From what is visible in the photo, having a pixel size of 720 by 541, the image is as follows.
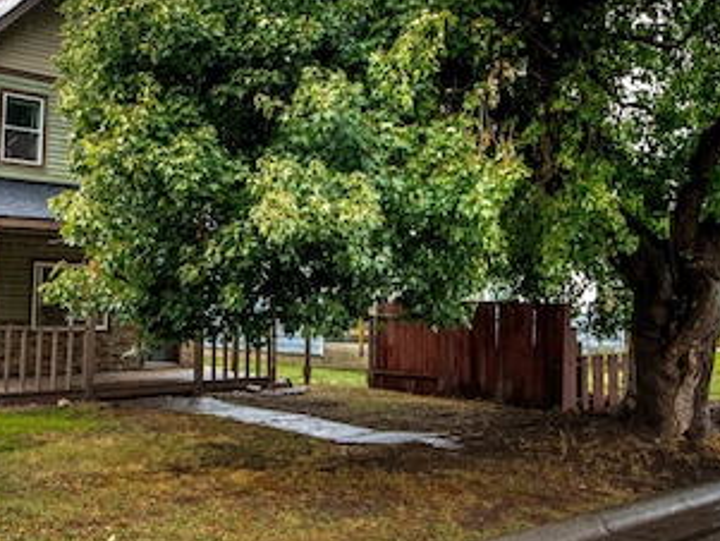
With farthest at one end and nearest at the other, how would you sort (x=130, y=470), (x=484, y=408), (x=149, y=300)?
1. (x=484, y=408)
2. (x=130, y=470)
3. (x=149, y=300)

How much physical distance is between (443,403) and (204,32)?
9023 millimetres

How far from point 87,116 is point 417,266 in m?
2.91

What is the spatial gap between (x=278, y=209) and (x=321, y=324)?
1.28 m

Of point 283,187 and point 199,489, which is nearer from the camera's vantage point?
point 283,187

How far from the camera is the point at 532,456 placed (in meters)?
9.32

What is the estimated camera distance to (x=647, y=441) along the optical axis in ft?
32.3

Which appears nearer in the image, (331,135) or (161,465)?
(331,135)

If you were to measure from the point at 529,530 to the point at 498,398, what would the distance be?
7.40 m

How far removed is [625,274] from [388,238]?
5.23 m

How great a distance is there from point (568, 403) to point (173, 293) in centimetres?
815

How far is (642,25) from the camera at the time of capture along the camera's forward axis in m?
8.97

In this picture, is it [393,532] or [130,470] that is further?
[130,470]

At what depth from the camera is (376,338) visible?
15677 millimetres

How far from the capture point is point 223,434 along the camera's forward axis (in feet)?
33.7

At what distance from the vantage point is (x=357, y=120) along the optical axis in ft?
19.2

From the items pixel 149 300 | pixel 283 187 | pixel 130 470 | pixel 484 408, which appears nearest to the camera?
pixel 283 187

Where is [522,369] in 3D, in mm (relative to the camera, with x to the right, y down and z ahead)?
(2524, 1538, 13666)

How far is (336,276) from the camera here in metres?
6.37

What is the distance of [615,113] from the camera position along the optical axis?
8984mm

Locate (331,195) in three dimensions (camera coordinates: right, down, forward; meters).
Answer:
(-0.19, -0.50, 5.60)

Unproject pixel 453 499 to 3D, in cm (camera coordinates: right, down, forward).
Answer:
(77, 190, 730)

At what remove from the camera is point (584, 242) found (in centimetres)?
839
